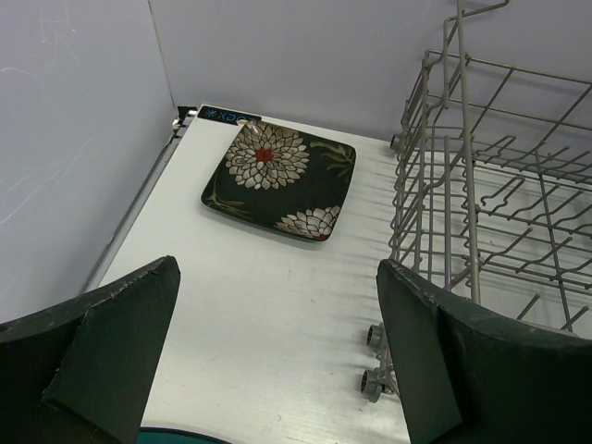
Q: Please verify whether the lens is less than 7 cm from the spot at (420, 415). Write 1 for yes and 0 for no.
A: 0
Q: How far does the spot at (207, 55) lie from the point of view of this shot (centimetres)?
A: 57.3 cm
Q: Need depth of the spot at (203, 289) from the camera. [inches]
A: 18.1 in
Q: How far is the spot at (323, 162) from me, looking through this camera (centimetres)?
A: 57.5 cm
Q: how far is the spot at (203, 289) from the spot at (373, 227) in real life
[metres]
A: 0.254 m
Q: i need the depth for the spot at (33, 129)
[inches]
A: 13.9 in
